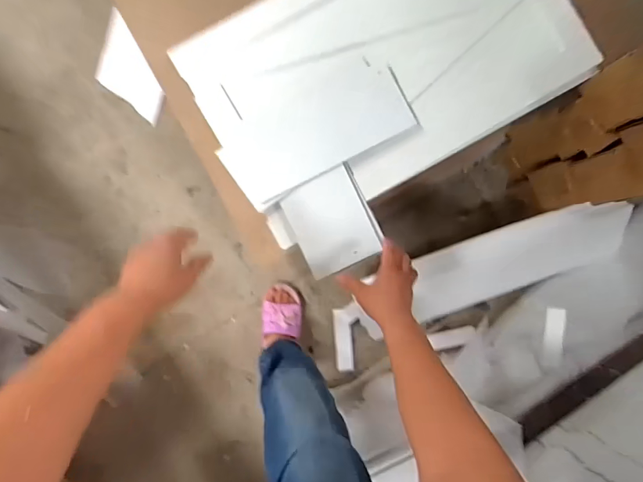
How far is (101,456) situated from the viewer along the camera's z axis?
1.002m

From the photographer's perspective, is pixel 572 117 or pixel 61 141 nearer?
pixel 572 117

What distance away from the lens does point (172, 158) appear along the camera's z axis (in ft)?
3.397

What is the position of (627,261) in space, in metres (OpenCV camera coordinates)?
(0.859, 0.057, 1.139)

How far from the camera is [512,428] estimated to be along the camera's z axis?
2.681 ft

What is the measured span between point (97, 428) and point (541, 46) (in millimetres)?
1322

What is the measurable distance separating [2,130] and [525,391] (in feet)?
5.168

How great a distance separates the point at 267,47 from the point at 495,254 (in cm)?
78.9

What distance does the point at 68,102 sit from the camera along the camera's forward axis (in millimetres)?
1013

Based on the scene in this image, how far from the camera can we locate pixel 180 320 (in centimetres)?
104.9

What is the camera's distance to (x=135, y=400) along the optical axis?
1.026m

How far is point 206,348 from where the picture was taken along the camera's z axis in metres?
1.051

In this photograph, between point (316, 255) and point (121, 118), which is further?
point (121, 118)

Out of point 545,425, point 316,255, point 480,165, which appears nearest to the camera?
point 316,255

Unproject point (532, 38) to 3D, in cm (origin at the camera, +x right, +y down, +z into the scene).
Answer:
(38.3, -36.8, 72.8)

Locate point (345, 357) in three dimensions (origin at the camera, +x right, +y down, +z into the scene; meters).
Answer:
(0.061, 0.309, 1.041)

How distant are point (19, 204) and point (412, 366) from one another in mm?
1087

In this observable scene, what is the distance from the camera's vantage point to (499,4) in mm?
703

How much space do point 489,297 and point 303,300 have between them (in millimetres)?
518

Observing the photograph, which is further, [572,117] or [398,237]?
[398,237]

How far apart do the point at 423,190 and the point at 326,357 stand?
52.5 cm

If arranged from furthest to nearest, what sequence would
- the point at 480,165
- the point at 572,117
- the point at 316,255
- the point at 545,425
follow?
1. the point at 480,165
2. the point at 545,425
3. the point at 572,117
4. the point at 316,255

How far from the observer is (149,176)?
105.1 cm
